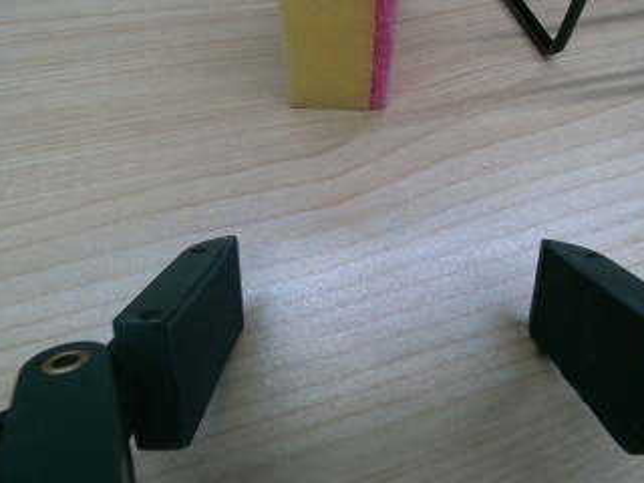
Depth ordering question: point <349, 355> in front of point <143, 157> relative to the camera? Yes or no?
yes
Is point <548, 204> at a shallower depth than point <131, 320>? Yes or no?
no
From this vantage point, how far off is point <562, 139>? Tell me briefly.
The camera is 5.2 inches from point <562, 139>.
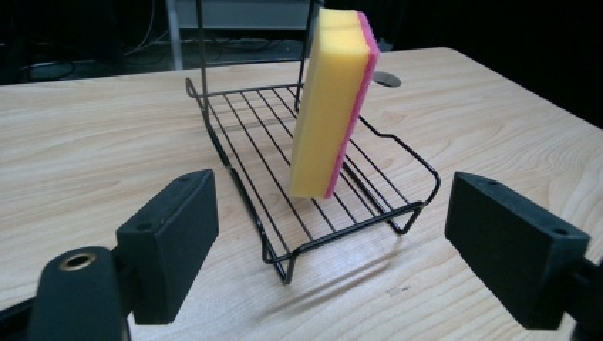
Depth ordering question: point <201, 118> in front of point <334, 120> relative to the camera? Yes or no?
no
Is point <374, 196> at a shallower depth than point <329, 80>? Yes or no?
no
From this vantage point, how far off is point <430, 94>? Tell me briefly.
The camera is 17.8 inches from point <430, 94>.
